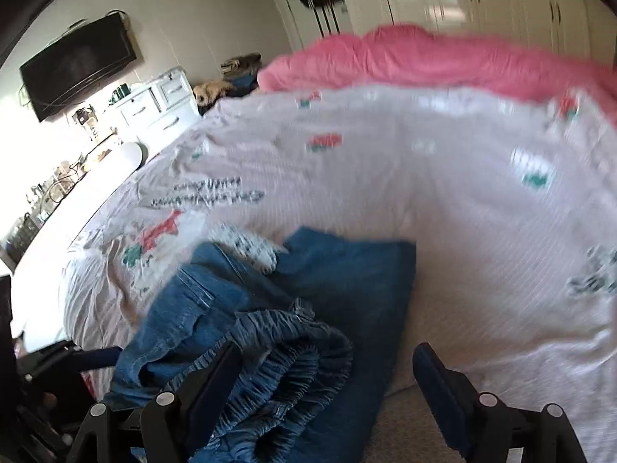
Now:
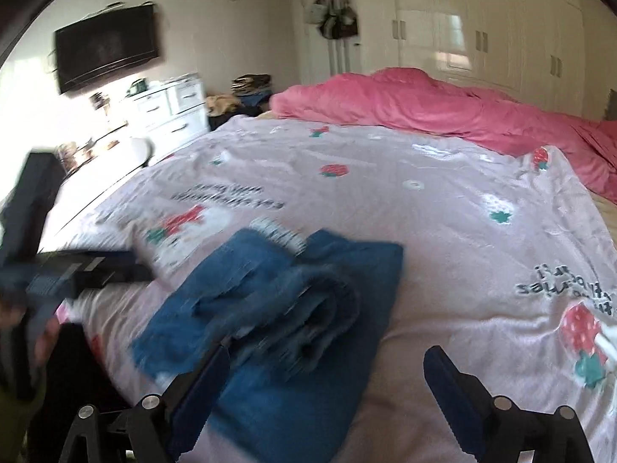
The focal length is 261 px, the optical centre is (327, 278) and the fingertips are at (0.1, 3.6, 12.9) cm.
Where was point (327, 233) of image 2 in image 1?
[311, 231]
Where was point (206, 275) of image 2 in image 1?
[157, 320]
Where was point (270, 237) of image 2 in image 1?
[235, 251]
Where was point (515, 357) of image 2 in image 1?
[567, 397]
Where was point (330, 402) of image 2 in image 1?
out of view
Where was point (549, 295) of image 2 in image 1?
[608, 294]
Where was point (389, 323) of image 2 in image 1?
[396, 366]
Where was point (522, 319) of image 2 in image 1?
[579, 338]
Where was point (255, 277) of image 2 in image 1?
[209, 323]
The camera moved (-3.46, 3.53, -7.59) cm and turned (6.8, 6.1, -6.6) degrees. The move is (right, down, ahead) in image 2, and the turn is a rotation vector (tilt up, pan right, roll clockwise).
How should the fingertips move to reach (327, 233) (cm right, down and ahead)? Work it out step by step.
Same point in image 1: (311, 231)
Lens distortion: small
Corrected for the turn = (311, 231) rotated by (-6.8, -6.1, 6.6) degrees = (287, 259)
Shift in x = 287 − 327 = -40 px
Pixels from centre = 287 − 327 = -40 px
Depth = (focal length × move right − pixels from centre × move ahead) ÷ shift = (261 × (-3.46) − (-40) × (-7.59)) ÷ (-40) = (-903.06 − 303.6) ÷ (-40) = -1206.66 ÷ (-40) = 30.2 cm
Right of the camera = (x − centre x) × depth ÷ focal length = (327 − 327) × 30.2 ÷ 261 = 0.0 cm
Down from the camera = (y − centre y) × depth ÷ focal length = (233 − 278) × 30.2 ÷ 261 = -5.2 cm
Offset = (right, down, depth) − fingertips = (0.0, -5.2, 30.2) − (0.1, 3.6, 12.9) = (-0.1, -8.8, 17.3) cm
Would closing now pinch that exact spot? no
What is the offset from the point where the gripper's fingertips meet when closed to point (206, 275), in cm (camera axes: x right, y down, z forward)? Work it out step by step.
Same point in image 1: (157, 320)
Lens distortion: too large to triangulate
Estimated depth ≈ 22.3 cm
Right of the camera ≈ -11.1 cm
Down from the camera ≈ -0.3 cm
Offset = (right, down, depth) − fingertips = (-11.1, -0.3, 22.3) − (0.1, 3.6, 12.9) = (-11.2, -3.9, 9.4) cm
Would closing now pinch that exact spot? no
